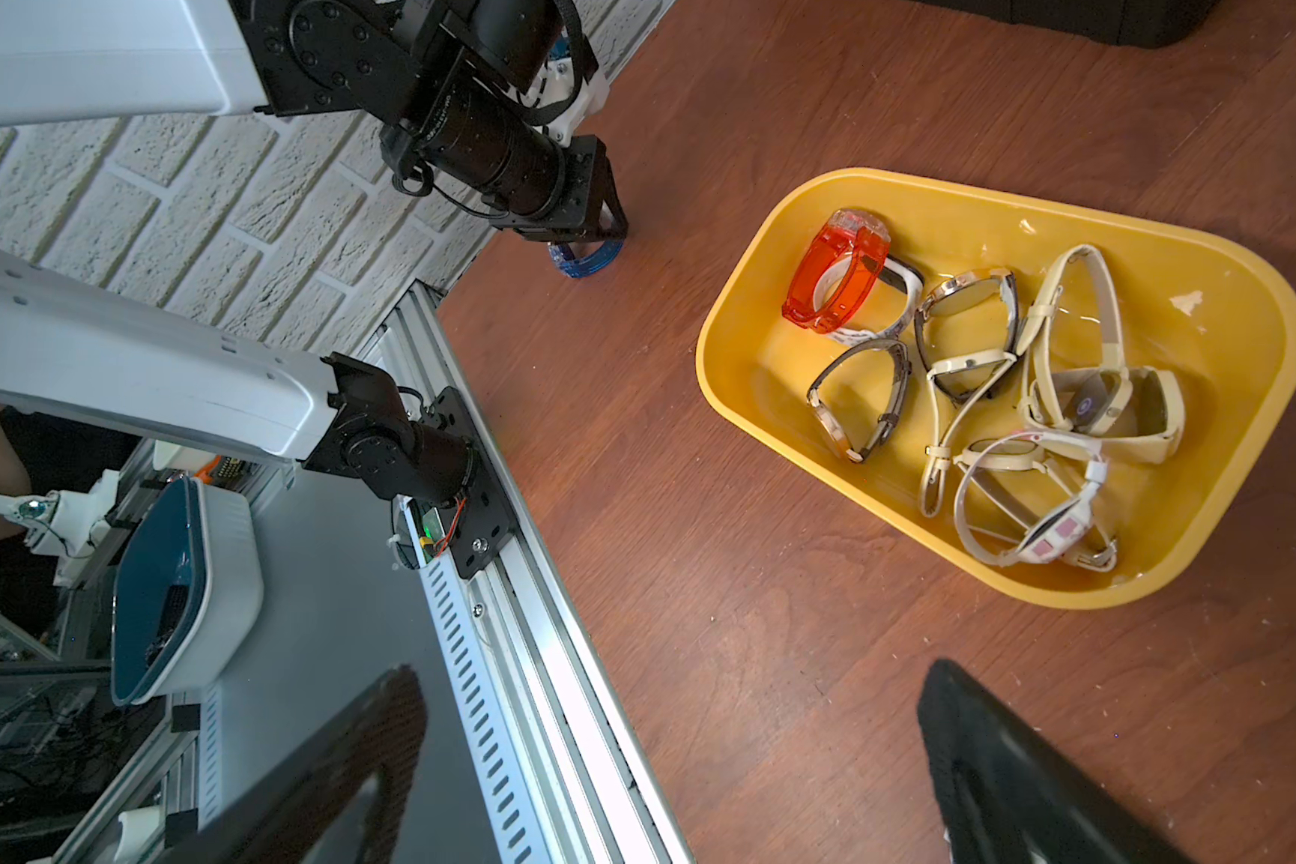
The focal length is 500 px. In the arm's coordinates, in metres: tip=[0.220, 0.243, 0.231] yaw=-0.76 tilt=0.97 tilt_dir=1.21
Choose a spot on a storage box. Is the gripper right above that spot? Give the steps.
Storage box: pixel (1210, 309)
Going straight down, the gripper lands at: (878, 659)
Offset right in the picture ≈ 0.164 m
Offset up in the picture ≈ 0.135 m
Picture right, in the arm's axes = (cos(yaw), sin(yaw)) = (cos(-0.76), sin(-0.76)) = (0.725, -0.689)
Picture up, in the arm's axes = (-sin(yaw), cos(yaw)) = (0.689, 0.725)
Move = offset right * picture right + offset up * picture up = 0.164 * (0.725, -0.689) + 0.135 * (0.689, 0.725) = (0.212, -0.015) m
New position = tip + move = (0.220, 0.243) + (0.212, -0.015) = (0.432, 0.228) m
Distance to move = sqrt(0.212^2 + (-0.015)^2) = 0.213 m
Lined up (within 0.02 m)? 0.213 >= 0.02, so no
